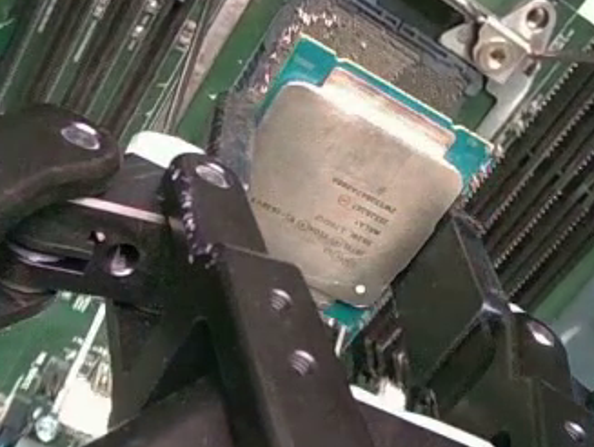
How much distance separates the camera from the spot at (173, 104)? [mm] 181 mm
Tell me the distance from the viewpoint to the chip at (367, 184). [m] 0.142 m
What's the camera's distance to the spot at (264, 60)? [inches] 6.9 in
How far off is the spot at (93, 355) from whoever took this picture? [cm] 21.8 cm
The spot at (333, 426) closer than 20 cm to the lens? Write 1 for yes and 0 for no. 1
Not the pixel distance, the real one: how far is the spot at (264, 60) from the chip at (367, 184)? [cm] 5.1 cm
